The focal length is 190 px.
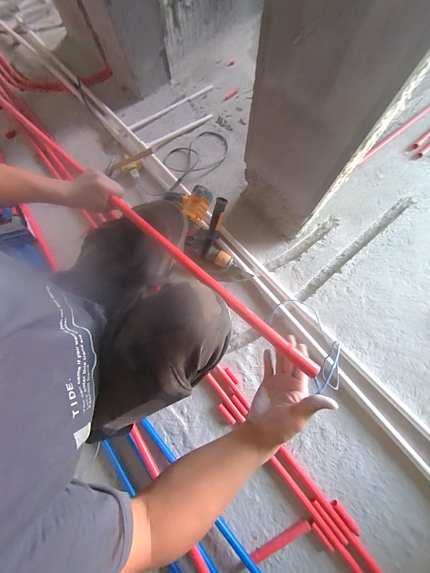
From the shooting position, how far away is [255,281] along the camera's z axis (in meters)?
0.732

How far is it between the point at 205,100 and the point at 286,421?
198.4 centimetres

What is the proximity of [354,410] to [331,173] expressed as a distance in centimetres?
71.3

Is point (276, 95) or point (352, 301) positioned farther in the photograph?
point (352, 301)

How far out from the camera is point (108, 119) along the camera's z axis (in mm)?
966

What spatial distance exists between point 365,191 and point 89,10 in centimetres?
143.3

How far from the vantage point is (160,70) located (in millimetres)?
1055

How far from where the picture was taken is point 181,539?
0.267 meters

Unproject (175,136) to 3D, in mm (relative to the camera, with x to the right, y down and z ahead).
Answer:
(-197, -745, 963)

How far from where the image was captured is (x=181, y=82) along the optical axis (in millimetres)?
1562

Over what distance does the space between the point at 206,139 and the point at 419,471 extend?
1449mm

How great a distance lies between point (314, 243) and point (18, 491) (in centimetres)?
91.4

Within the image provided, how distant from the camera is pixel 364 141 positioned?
1.274ft

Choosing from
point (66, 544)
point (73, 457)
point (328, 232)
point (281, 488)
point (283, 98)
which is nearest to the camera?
point (66, 544)

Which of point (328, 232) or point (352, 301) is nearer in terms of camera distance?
point (352, 301)

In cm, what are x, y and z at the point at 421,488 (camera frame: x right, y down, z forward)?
(60.2, 59.0, 56.5)

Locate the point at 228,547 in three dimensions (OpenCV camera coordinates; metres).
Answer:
(0.039, 0.738, 0.548)

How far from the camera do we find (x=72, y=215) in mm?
874

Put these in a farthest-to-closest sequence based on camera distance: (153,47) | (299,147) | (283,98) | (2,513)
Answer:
1. (153,47)
2. (299,147)
3. (283,98)
4. (2,513)

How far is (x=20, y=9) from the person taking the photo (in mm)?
1311

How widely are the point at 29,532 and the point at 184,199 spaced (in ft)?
2.604

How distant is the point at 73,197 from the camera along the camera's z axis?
447 millimetres

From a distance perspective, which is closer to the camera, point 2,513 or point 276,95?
point 2,513
